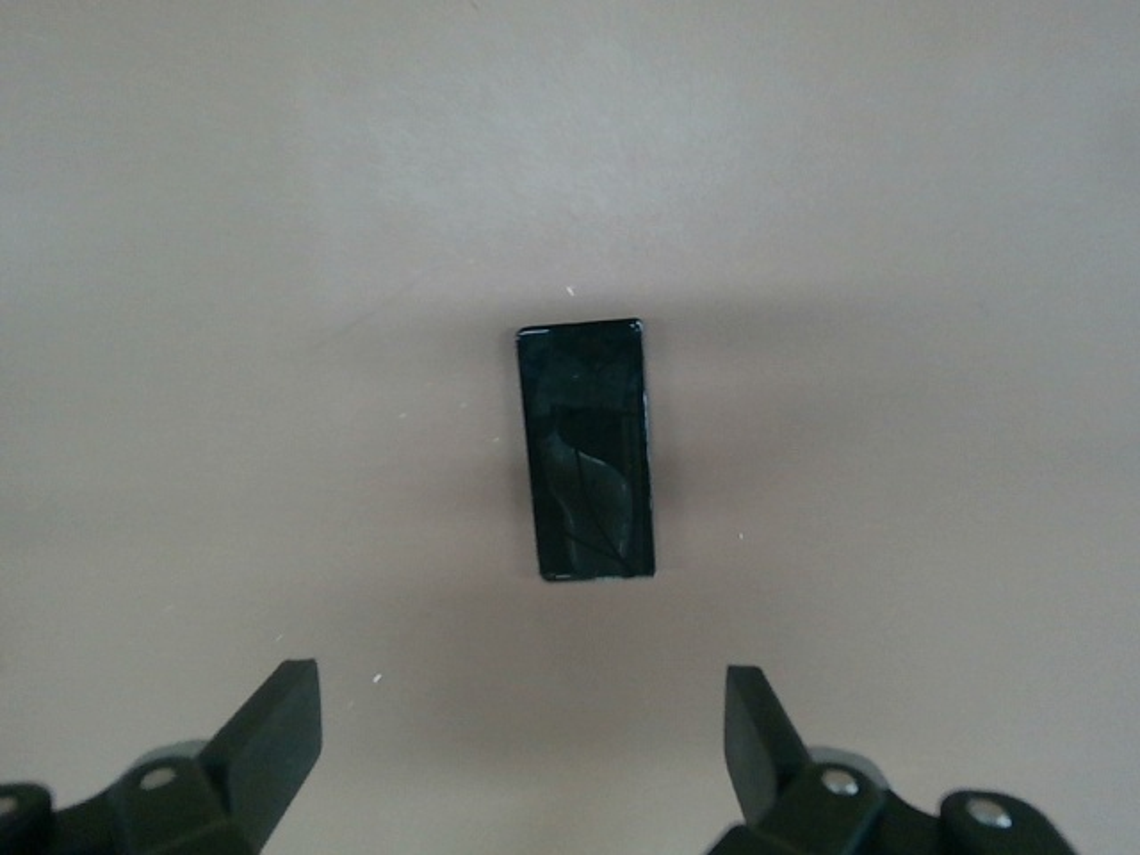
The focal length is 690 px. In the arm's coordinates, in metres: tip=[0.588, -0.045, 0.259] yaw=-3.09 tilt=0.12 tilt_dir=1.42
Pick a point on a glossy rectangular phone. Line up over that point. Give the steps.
Glossy rectangular phone: pixel (586, 451)
Going straight down, the gripper lands at: (562, 433)
Error right in the image ≈ 0.014 m
Error up in the image ≈ -0.012 m
Image right, in the arm's axes = (cos(yaw), sin(yaw)) = (cos(-3.09), sin(-3.09)) = (-0.999, -0.052)
Image up, in the arm's axes = (-sin(yaw), cos(yaw)) = (0.052, -0.999)
Move = error right * image right + error up * image up = 0.014 * (-0.999, -0.052) + (-0.012) * (0.052, -0.999) = (-0.015, 0.011) m
Target = tip + move = (0.588, -0.045) + (-0.015, 0.011) = (0.573, -0.034) m
Length of the move = sqrt((-0.015)^2 + 0.011^2) = 0.019 m
Lined up before the move (within 0.02 m)? 0.019 < 0.02, so yes
